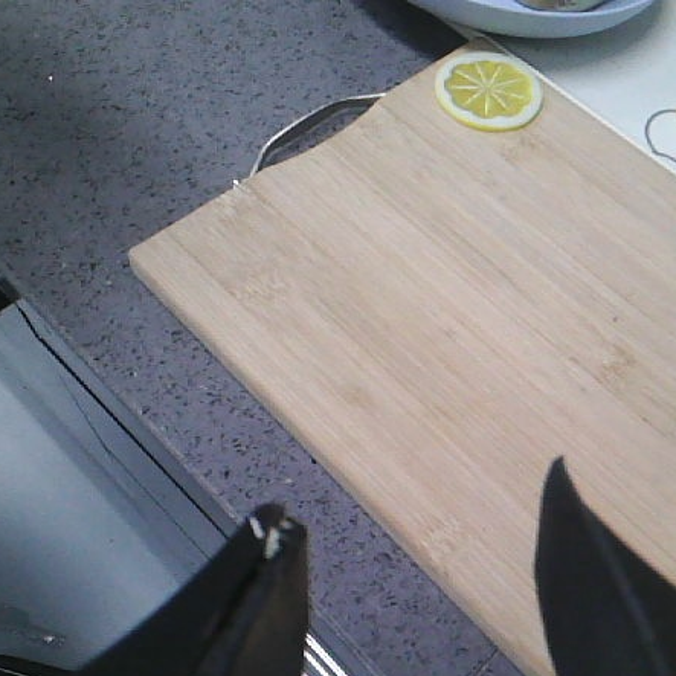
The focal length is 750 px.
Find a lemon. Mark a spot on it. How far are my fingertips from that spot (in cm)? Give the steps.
Where the fingertips would meet: at (421, 554), depth ≈ 11.7 cm
Lemon: at (487, 90), depth ≈ 40.8 cm
Ahead = object depth - fingertip depth = 40.8 - 11.7 = 29.1 cm
Right of the fingertips ≈ 4.3 cm
Down from the fingertips ≈ -17.1 cm
Straight-line distance = √(ahead² + right² + down²) = √(29.1² + 4.3² + (-17.1)²) = 34.0 cm
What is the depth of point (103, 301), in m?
0.340
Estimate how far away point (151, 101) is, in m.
0.404
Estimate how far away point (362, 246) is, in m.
0.352
